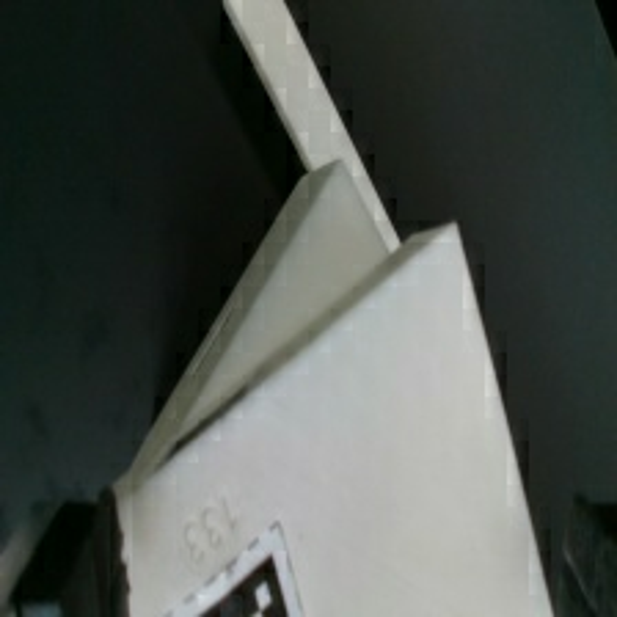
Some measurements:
<question>Quick one: depth of the tag seen at 235,585? Answer in centimetres.</question>
<answer>~8.8 cm</answer>
<question>how far away is the cabinet seen at 359,414 from the camera in this shot
Answer in centimetres.</question>
<answer>~9.0 cm</answer>
<question>Tell me the distance between the cabinet seen at 359,414 and the tag seen at 235,585. Answer in centimetres.</question>
<answer>~3.2 cm</answer>
<question>Let me know the depth of the point at 174,276. Answer in centimetres.</question>
<answer>~25.0 cm</answer>
<question>What's the camera depth reading for the point at 246,455? Answer in centimetres.</question>
<answer>~8.8 cm</answer>
